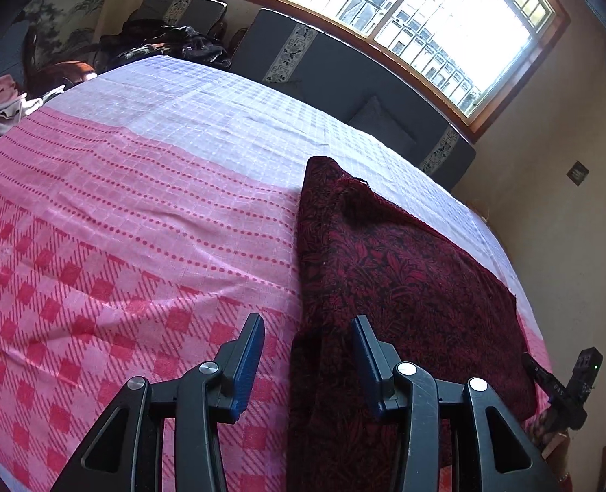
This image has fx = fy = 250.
Of the two, the spot at <178, 289> and the spot at <321, 58>, which is closest to the camera?
Answer: spot at <178, 289>
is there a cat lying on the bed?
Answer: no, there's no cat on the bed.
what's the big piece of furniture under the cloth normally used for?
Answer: it's a bed, so it's normally used for sleeping or resting on.
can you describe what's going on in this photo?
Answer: a dark red and black patterned cloth is laid out on a bed with a pink and white checked cover, and black gripper jaws reach in from the bottom. another black gripper is being held at the right edge, by the far side of the cloth. behind the bed there's a dark padded panel under a bright window.
the depth at the spot at <253, 57> in centimeters? No need to be exact. Just the number.
Answer: 100
Can you tell how far the dark padded headboard located at <345, 77> is from the camera in centimeters? No need to be exact. Just the number.
Answer: 108
Has the spot at <433, 242> got more than 40 cm of space between it and the camera?
Answer: No
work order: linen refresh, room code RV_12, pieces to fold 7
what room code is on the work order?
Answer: the room code is RV_12.
